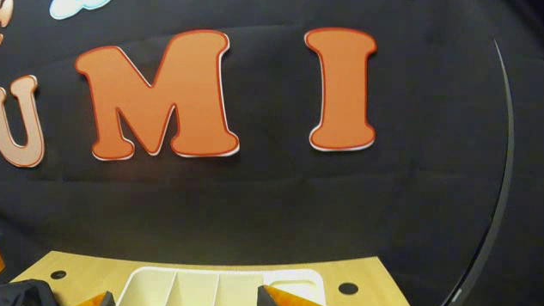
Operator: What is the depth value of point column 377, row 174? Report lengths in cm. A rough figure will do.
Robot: Approximately 64cm
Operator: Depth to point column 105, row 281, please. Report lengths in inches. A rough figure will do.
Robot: Approximately 22in
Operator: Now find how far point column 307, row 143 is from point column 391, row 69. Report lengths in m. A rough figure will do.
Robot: Approximately 0.29m
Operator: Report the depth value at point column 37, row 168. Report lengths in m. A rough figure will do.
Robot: Approximately 0.55m
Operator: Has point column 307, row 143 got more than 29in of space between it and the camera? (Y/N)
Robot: N
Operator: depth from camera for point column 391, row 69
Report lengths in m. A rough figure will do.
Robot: Approximately 0.56m
